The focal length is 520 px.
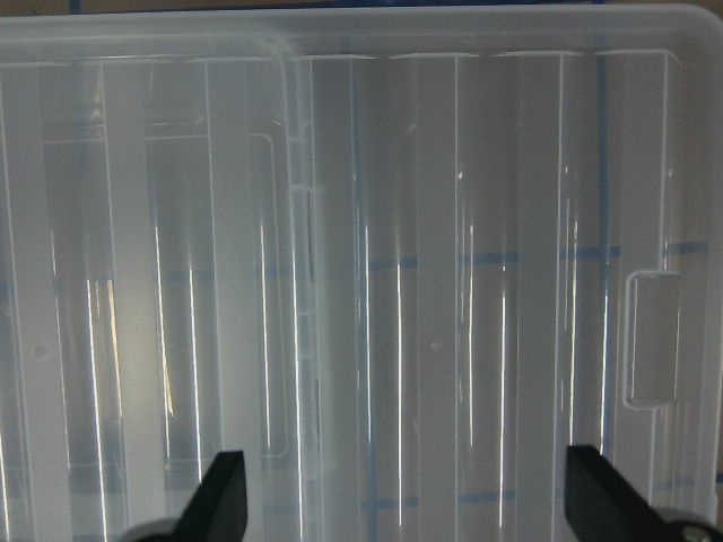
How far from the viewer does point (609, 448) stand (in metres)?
0.31

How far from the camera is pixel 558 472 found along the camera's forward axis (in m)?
0.31

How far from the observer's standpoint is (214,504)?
117 mm

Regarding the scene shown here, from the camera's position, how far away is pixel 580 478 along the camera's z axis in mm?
136

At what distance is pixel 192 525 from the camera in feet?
0.36

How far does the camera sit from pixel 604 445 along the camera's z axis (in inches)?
12.04

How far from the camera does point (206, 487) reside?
124 mm
